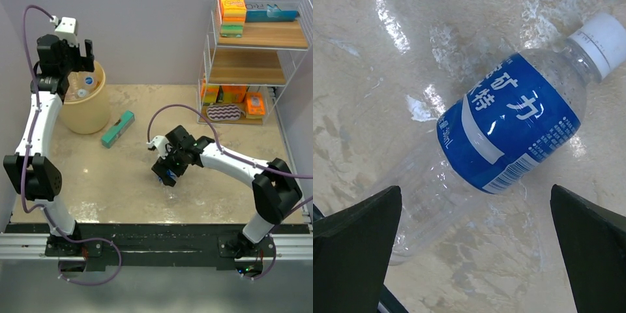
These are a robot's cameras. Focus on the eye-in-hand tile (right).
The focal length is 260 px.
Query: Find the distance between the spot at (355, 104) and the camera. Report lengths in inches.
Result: 8.2 in
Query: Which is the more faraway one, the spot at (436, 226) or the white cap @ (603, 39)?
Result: the spot at (436, 226)
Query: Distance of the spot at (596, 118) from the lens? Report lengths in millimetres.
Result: 189 mm
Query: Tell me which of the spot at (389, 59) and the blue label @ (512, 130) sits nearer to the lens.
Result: the blue label @ (512, 130)
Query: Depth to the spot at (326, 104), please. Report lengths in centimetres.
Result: 21.0 cm
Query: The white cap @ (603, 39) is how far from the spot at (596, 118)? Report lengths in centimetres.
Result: 7.2 cm
